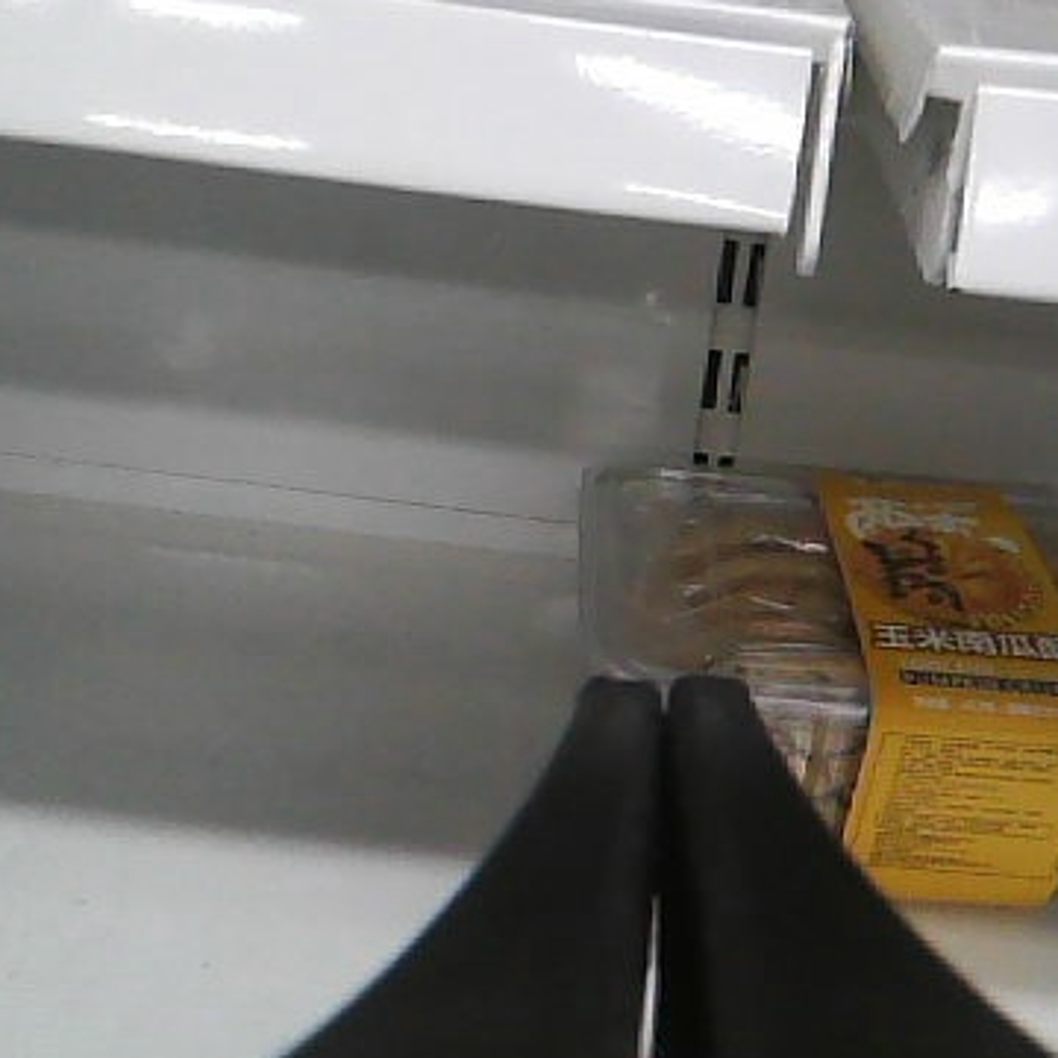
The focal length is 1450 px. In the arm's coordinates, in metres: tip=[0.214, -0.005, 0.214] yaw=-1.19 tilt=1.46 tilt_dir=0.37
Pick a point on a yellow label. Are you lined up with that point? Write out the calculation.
Yellow label: pixel (994, 703)
Where the gripper would land, going straight down: below the picture
Offset right in the picture ≈ 0.117 m
Offset up in the picture ≈ 0.245 m
Picture right, in the arm's axes = (cos(yaw), sin(yaw)) = (cos(-1.19), sin(-1.19)) = (0.372, -0.928)
Picture up, in the arm's axes = (-sin(yaw), cos(yaw)) = (0.928, 0.372)
Move = offset right × picture right + offset up × picture up = 0.117 × (0.372, -0.928) + 0.245 × (0.928, 0.372) = (0.271, -0.017) m
New position = tip + move = (0.214, -0.005) + (0.271, -0.017) = (0.485, -0.022) m
Length of the move = √(0.271² + (-0.017)²) = 0.272 m
Lined up (within 0.02 m)? 0.272 ≥ 0.02, so no
